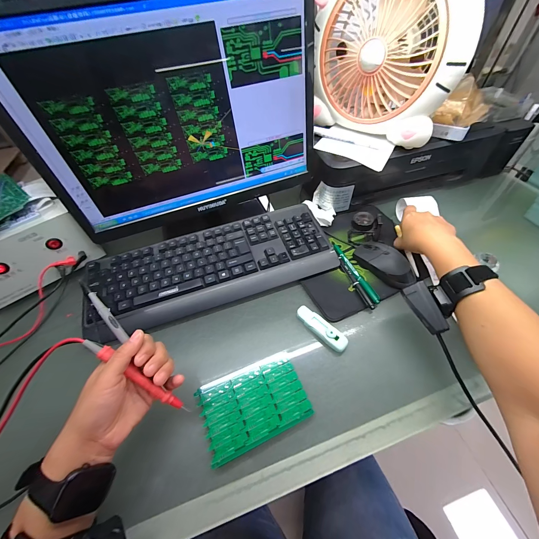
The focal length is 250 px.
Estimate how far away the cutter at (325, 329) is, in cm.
37.9
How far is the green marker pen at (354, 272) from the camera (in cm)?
44.3
